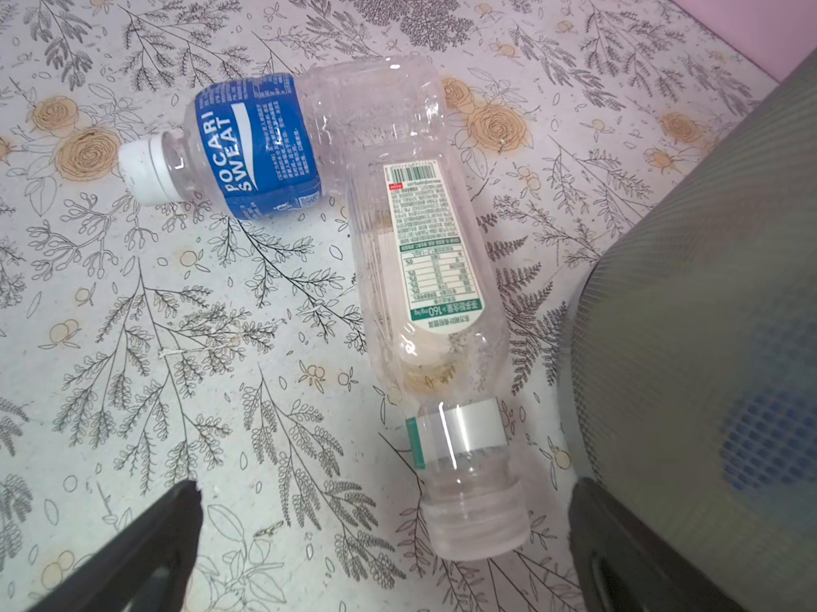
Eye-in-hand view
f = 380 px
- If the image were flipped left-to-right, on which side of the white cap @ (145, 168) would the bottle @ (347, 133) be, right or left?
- left
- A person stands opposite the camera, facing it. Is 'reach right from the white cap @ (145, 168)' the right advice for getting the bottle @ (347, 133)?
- no
